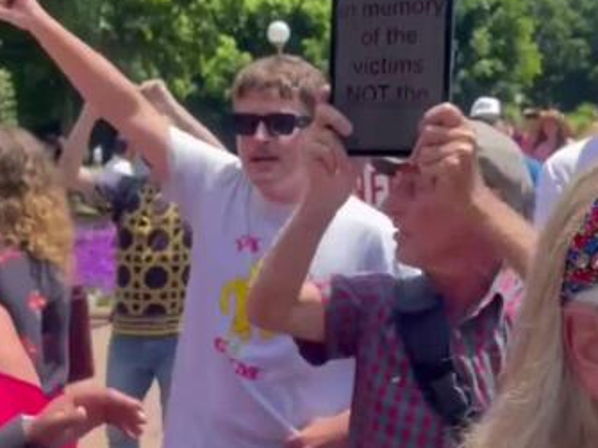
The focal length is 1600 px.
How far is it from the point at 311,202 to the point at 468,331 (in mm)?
433

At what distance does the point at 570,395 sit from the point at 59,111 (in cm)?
3010

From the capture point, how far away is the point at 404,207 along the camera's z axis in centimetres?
314

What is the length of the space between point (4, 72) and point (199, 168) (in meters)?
22.5

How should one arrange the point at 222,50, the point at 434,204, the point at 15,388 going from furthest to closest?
the point at 222,50
the point at 15,388
the point at 434,204

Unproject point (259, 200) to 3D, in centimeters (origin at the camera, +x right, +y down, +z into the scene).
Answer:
(-10, -6, 422)

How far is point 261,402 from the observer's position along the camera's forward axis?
4.03 m

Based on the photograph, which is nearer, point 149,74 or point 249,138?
point 249,138

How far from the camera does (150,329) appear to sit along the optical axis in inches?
276

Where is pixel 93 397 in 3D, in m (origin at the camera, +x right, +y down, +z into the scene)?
(-0.43, 0.36, 3.35)

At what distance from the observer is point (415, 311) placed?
3134mm

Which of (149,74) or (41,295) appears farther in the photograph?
(149,74)

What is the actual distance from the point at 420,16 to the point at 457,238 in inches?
17.2

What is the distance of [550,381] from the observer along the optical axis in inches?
81.3

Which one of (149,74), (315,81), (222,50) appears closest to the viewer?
(315,81)

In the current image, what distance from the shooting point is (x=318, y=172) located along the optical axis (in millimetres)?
3235

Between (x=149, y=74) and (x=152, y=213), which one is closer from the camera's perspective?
(x=152, y=213)

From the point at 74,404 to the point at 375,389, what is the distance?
2.11 ft

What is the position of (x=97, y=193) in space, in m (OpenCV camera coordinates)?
(-0.96, -0.14, 7.63)

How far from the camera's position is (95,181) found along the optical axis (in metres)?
7.56

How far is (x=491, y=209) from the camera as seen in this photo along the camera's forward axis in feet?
10.1

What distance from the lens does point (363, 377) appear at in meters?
3.15

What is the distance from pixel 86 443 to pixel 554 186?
182 inches
